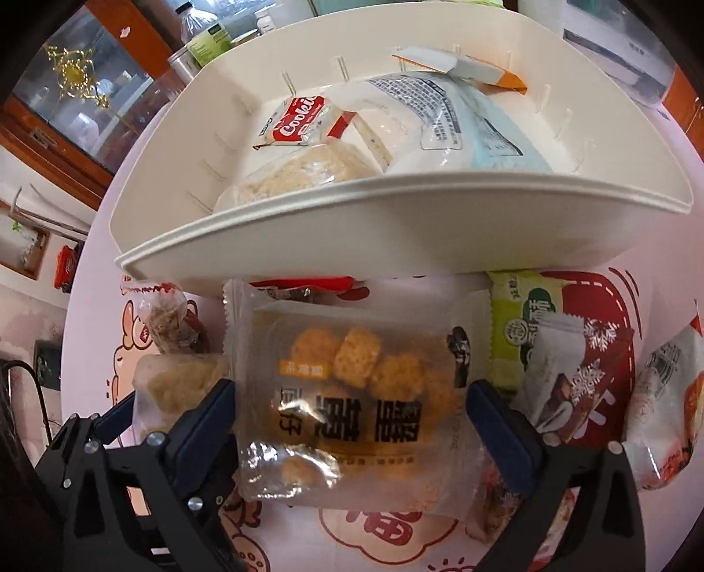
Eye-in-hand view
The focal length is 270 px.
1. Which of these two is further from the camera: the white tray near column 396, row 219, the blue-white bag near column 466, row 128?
The blue-white bag
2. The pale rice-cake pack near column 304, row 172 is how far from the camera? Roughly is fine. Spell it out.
Fourteen centimetres
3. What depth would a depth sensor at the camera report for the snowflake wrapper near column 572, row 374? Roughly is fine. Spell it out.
Seven centimetres
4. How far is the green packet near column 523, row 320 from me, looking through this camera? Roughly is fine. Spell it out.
Eleven centimetres
